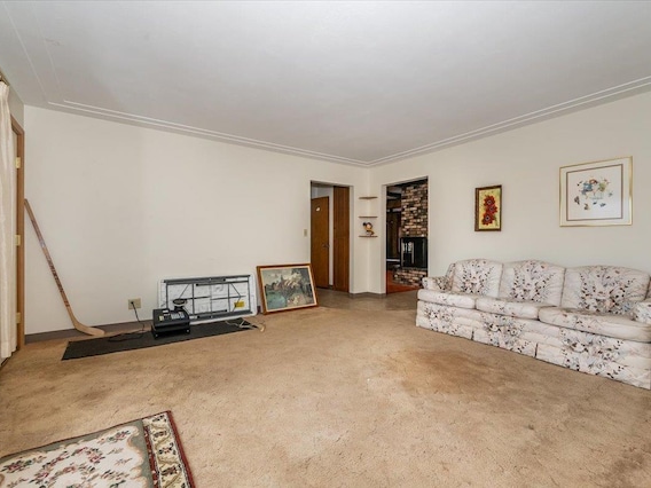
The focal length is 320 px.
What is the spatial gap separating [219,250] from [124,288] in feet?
4.34

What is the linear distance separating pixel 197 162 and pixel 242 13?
3.05 meters

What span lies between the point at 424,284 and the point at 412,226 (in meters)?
4.02

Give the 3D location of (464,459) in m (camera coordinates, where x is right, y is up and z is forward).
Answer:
(0.74, -1.15, 1.69)

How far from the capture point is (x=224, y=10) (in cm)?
216

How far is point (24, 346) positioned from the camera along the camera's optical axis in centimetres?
367

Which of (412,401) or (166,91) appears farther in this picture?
(166,91)

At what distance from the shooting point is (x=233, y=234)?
521 cm

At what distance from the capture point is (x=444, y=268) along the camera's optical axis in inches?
205

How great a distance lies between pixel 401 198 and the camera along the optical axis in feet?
28.9

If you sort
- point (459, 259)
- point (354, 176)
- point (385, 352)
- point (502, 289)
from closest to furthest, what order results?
point (385, 352)
point (502, 289)
point (459, 259)
point (354, 176)

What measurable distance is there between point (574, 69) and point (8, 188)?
16.7ft

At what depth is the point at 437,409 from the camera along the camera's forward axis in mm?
2197

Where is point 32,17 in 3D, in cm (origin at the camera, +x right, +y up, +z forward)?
(-202, 157, 233)

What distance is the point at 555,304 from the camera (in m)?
3.48

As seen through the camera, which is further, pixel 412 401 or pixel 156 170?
pixel 156 170

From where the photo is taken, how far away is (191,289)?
4.75 metres

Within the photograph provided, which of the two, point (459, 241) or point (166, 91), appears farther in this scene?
point (459, 241)

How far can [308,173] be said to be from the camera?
6.00 meters

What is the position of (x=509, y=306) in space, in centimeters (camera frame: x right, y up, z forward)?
(199, -67, 342)

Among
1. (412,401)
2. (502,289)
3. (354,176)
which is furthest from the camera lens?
(354,176)

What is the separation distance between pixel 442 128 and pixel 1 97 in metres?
4.60

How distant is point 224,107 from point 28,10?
5.66 feet
